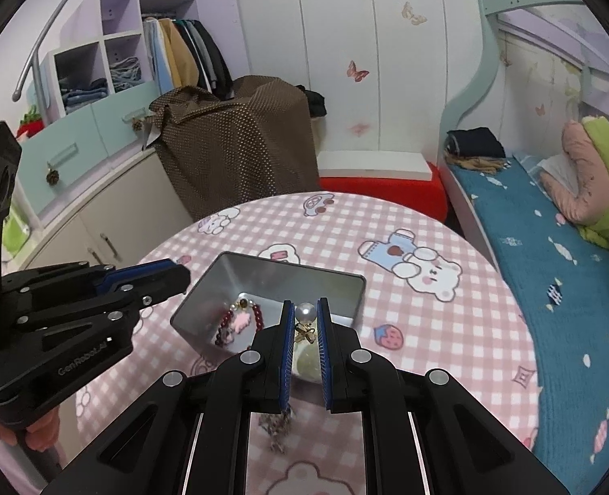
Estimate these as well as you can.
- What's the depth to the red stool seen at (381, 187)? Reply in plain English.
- Looks like 1209 mm.
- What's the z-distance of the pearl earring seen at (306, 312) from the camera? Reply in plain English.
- Around 131 mm.
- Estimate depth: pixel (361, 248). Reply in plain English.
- Roughly 319 mm.
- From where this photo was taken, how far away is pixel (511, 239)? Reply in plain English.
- Looks like 659 mm.
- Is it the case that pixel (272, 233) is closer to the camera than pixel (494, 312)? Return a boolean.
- false
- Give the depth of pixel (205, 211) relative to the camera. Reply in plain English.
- 1052 mm from the camera.
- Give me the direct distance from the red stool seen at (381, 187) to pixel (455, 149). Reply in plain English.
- It's about 462 mm.
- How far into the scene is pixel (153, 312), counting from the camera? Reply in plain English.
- The camera is 277 mm from pixel (153, 312).
